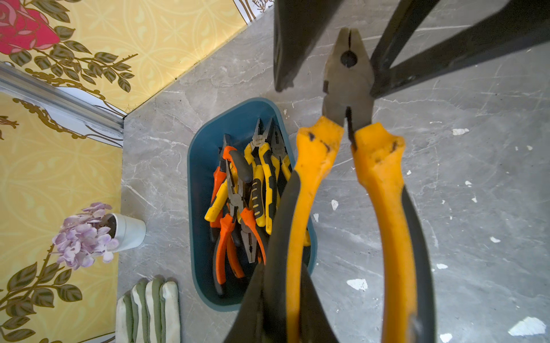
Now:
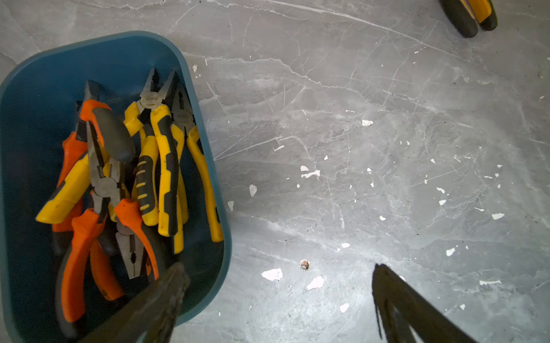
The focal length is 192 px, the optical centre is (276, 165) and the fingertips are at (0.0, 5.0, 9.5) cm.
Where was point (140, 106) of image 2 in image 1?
[252, 145]
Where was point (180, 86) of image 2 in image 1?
[275, 127]
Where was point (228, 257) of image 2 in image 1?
[313, 259]
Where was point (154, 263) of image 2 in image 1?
[263, 253]
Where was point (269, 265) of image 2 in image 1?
[353, 275]
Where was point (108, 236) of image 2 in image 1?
[236, 233]
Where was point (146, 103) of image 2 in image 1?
[255, 143]
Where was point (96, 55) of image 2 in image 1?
[229, 118]
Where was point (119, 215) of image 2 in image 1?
[243, 218]
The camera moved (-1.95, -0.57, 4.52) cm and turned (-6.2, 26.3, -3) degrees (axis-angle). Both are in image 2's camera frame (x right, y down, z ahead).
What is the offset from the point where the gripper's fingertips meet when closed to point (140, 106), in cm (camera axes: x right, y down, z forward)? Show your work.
Match in image 1: (252, 145)
Lens distortion: small
Without the rotation = (252, 145) rotated by (6.2, -26.3, 3) degrees = (150, 113)
Shift in x = 150 - 140 = 10 px
Pixels from centre = 150 - 276 = -126 px
Depth = (focal length × move right - pixels from centre × move ahead) / shift = (192 × (-1.95) - (-126) × 4.52) / 10 = (-374.4 - (-569.52)) / 10 = 195.12 / 10 = 19.5 cm
Right of the camera ≈ -13.8 cm
Down from the camera ≈ -5.7 cm
Offset = (right, down, depth) - fingertips = (-13.8, -5.7, 19.5) - (0.0, 5.0, 9.5) = (-13.8, -10.7, 10.0) cm
Between the fingers? no
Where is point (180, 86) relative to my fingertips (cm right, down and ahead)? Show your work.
Match in image 1: (275, 127)
Lens distortion: small, but non-square pixels can throw off triangulation
Estimated depth ≈ 22.7 cm
Right of the camera ≈ -11.4 cm
Down from the camera ≈ -8.8 cm
Offset = (right, down, depth) - fingertips = (-11.4, -8.8, 22.7) - (0.0, 5.0, 9.5) = (-11.4, -13.8, 13.2) cm
Between the fingers? no
